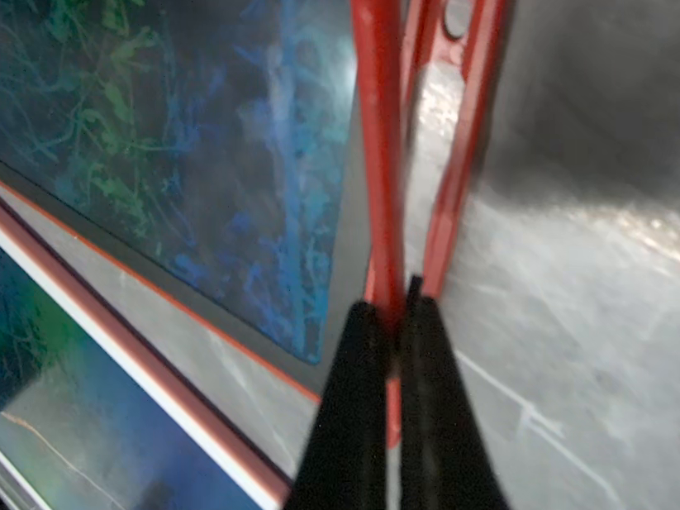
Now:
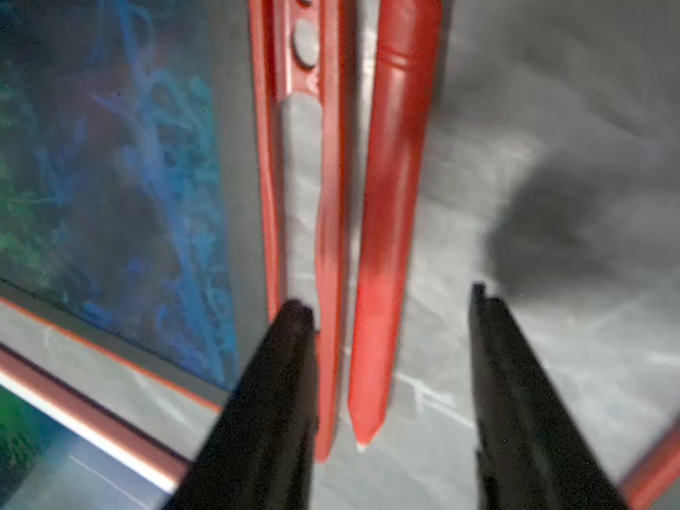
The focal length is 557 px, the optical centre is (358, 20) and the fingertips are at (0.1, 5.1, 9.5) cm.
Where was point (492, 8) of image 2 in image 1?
out of view
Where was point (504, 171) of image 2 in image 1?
out of view
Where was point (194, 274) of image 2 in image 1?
[298, 234]
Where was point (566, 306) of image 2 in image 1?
out of view
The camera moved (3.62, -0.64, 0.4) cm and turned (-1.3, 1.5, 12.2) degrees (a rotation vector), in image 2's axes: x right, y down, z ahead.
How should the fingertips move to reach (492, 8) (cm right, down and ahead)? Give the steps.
Same point in image 1: out of view, so can't triangulate
Estimated depth ≈ 7.7 cm
Right of the camera = (x − centre x) × depth ÷ focal length = (492 − 358) × 7.7 ÷ 557 = 1.9 cm
Down from the camera = (y − centre y) × depth ÷ focal length = (8 − 20) × 7.7 ÷ 557 = -0.2 cm
From the fingertips = (right, down, depth) − fingertips = (1.9, -0.2, 7.7) − (0.1, 5.1, 9.5) = (1.8, -5.3, -1.8) cm
Is that point where the fingertips would close? no
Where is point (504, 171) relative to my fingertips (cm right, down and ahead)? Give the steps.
Same point in image 1: out of view, so can't triangulate
Estimated depth ≈ 8.8 cm
Right of the camera ≈ 2.3 cm
Down from the camera ≈ 2.2 cm
From the fingertips = (right, down, depth) − fingertips = (2.3, 2.2, 8.8) − (0.1, 5.1, 9.5) = (2.2, -2.9, -0.7) cm
Is that point where the fingertips would close? no
